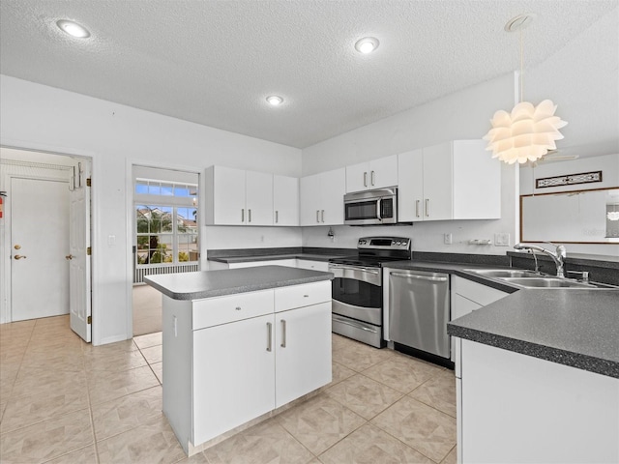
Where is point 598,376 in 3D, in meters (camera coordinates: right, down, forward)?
(0.68, 0.34, 0.72)

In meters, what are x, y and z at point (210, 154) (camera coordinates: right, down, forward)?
(-1.35, -1.06, 4.15)

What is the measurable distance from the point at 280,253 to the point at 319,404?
2904 millimetres

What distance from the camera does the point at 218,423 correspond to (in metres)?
1.66

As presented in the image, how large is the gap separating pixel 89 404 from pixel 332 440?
169cm

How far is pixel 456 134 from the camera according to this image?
3.17 meters

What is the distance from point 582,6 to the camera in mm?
1940

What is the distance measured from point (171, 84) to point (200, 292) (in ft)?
7.77

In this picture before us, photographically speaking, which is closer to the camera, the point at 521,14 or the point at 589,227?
the point at 521,14

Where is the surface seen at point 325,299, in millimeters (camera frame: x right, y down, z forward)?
(115, 484, 2199)

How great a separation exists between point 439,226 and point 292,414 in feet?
7.83

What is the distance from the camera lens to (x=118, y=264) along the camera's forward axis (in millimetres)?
3389

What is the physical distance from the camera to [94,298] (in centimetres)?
325

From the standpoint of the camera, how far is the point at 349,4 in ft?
6.37

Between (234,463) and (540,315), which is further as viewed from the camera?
(234,463)

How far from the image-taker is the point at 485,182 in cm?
284

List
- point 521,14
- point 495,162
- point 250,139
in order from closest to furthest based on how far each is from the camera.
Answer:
1. point 521,14
2. point 495,162
3. point 250,139

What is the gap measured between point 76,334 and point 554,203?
273 inches

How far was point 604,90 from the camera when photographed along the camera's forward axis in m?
3.18

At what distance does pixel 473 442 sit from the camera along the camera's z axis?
0.90 meters

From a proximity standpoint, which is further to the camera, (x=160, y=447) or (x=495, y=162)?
(x=495, y=162)

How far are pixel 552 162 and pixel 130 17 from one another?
19.6 ft

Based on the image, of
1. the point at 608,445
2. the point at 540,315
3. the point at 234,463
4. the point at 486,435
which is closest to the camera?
the point at 608,445
